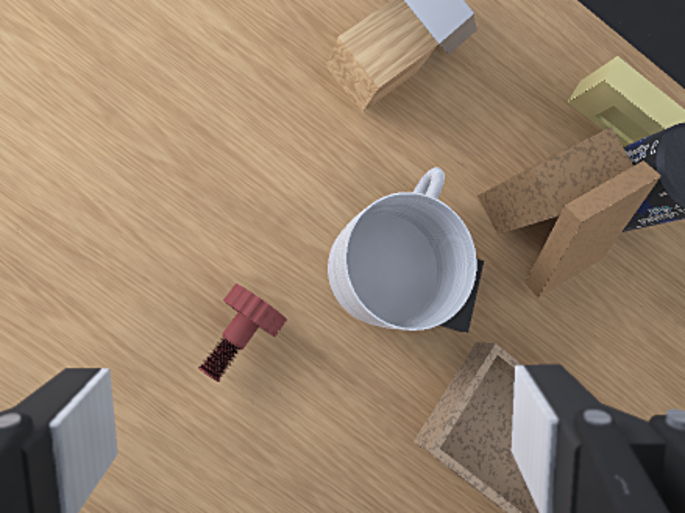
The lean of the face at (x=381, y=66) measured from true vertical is 90°.
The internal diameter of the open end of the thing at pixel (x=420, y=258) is 0.10 m.
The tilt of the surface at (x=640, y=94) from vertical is 90°.
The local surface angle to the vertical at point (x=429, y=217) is 2°.
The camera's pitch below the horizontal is 76°.
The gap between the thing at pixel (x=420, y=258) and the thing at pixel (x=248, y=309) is 0.04 m.
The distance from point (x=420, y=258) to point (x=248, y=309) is 0.16 m.
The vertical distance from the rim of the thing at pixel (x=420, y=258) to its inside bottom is 0.07 m.
